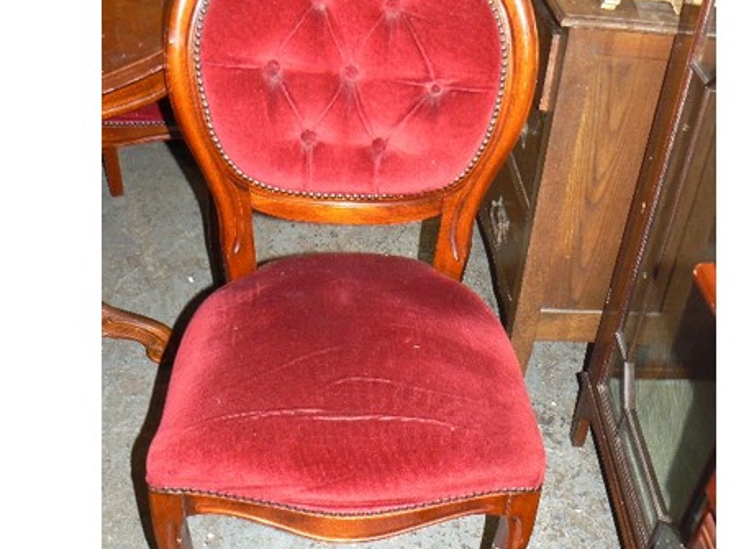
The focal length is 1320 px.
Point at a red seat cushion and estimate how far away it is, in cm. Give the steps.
Pixel: (345, 392)
Edge pixels: (171, 389), (525, 392)
Apparent size = √((525 - 171)² + (392 - 389)²) = 354 px
Physical size ≈ 43.0 cm
Depth = focal length · physical size / apparent size = 1320 · 43.0 / 354 = 160.3 cm
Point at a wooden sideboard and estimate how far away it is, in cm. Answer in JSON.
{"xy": [571, 135], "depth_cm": 191.7}
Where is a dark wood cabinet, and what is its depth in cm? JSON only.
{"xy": [666, 367], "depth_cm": 179.3}
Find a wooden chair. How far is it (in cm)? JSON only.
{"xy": [349, 340], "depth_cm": 166.1}
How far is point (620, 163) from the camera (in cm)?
196.4
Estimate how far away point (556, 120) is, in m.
1.897
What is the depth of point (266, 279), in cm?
176.6
